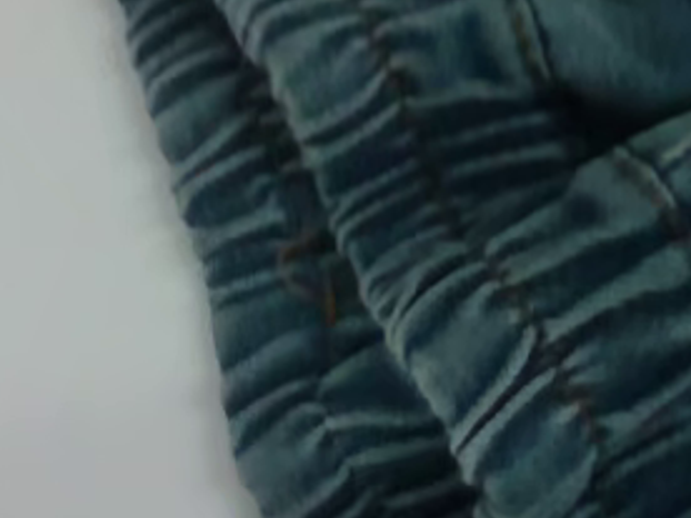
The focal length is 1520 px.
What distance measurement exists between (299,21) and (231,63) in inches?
0.59

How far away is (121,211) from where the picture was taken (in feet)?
0.731

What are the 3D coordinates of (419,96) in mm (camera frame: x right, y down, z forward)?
(10, -23, 211)

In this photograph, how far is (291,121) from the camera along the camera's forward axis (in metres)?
0.211

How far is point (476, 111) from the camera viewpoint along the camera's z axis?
0.212 m

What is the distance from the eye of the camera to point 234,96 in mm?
222

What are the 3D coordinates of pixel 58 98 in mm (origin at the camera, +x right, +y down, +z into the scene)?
(-43, -24, 228)

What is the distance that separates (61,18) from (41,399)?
5.8 centimetres

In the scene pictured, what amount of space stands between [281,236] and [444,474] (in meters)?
0.041

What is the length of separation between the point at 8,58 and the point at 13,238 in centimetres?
2.8

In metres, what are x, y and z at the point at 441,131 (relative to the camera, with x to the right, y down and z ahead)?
(0.013, -0.018, 0.211)

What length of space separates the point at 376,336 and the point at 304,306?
11 mm

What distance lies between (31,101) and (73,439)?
5.1 centimetres

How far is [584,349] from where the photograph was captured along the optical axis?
0.196 metres

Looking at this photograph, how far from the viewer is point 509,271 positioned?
0.200 metres

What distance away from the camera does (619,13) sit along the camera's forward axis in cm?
21.6

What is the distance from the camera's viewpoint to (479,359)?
196 millimetres

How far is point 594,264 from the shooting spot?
0.198 meters
